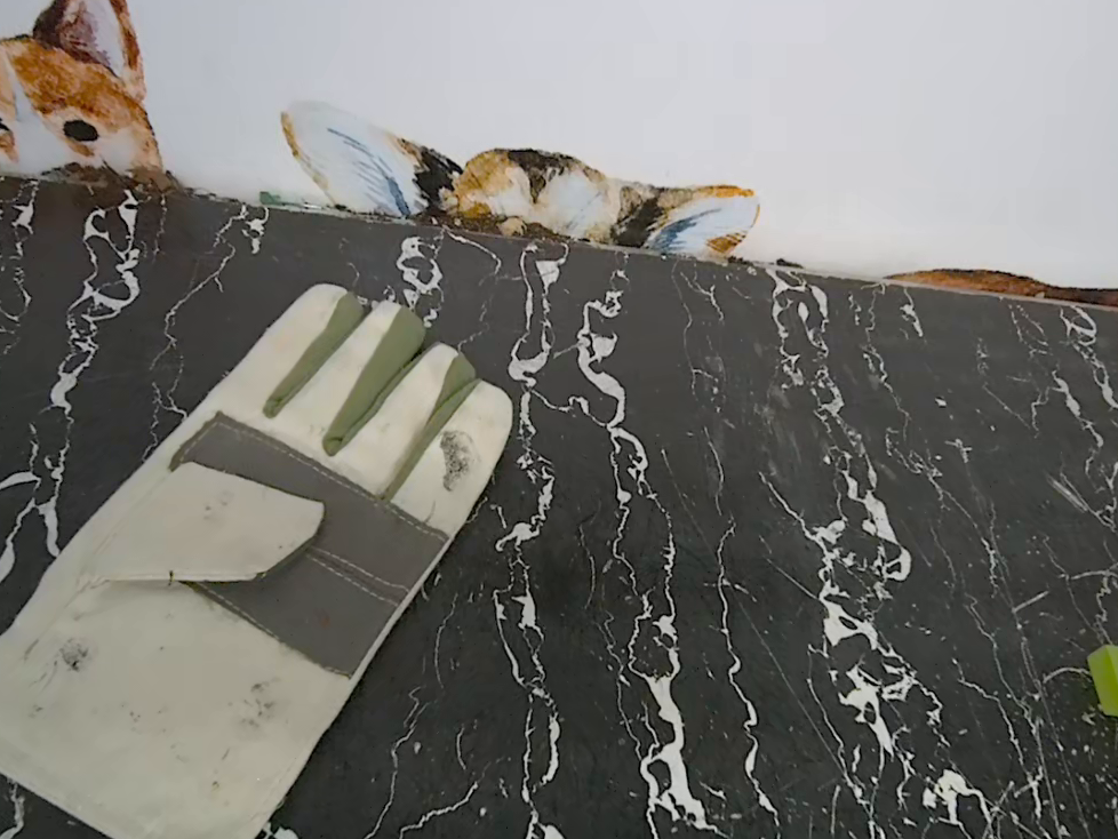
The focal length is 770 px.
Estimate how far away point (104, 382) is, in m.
0.363
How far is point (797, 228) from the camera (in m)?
0.512
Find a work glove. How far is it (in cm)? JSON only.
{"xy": [165, 680], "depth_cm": 29.8}
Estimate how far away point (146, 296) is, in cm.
39.4
